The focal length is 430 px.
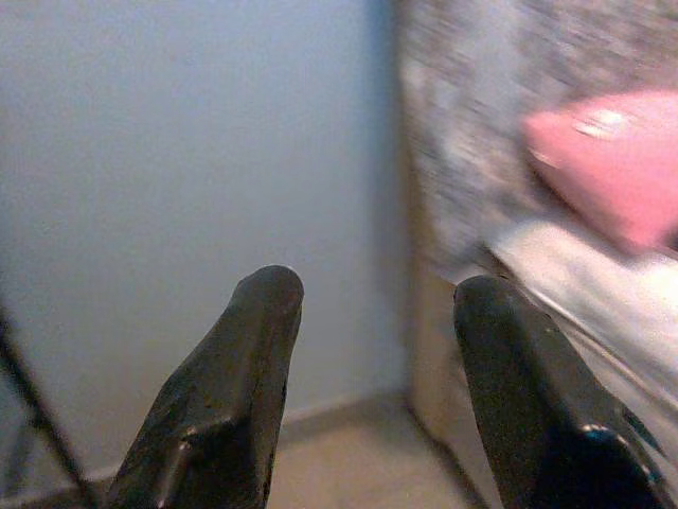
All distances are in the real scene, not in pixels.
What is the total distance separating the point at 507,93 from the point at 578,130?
0.115 metres

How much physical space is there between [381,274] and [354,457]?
41.3 cm

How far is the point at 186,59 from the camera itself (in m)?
0.612

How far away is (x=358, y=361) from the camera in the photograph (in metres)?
0.957

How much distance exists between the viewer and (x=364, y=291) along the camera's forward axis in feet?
2.921

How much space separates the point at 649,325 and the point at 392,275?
0.481 meters

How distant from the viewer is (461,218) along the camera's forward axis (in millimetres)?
638

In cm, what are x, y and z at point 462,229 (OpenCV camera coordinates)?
(17.4, -3.8, 64.3)

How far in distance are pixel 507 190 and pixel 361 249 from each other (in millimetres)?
306

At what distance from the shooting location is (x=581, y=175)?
56.7 centimetres

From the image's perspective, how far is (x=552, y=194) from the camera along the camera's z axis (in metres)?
0.630

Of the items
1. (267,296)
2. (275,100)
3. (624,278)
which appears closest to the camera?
(267,296)

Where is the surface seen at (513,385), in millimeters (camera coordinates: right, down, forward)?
(28, 21, 71)

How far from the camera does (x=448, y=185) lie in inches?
24.60

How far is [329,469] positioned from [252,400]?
975mm

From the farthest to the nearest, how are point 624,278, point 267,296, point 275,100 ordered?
point 275,100
point 624,278
point 267,296

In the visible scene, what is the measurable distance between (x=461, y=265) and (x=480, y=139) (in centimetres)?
19.2

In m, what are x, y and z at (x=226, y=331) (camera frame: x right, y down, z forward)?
(-0.020, 0.013, 0.074)

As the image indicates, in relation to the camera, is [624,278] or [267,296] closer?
[267,296]

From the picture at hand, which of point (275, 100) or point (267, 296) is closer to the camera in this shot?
point (267, 296)

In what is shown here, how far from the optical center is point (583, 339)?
1.764 ft

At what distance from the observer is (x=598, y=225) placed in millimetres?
550

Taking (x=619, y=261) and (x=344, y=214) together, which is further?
(x=344, y=214)
